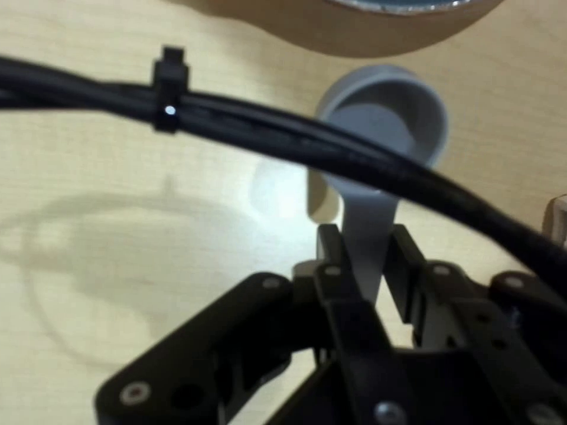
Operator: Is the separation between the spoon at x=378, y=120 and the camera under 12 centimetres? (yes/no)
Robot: No
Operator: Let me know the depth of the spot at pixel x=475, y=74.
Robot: 22.1 centimetres
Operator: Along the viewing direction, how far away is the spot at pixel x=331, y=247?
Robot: 14.6 centimetres
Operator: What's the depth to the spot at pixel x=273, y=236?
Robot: 26.4 centimetres
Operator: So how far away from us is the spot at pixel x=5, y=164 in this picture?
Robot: 23.4 centimetres
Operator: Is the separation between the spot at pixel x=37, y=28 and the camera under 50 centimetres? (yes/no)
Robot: Yes
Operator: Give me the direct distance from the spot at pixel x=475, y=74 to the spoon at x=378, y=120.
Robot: 9.7 centimetres
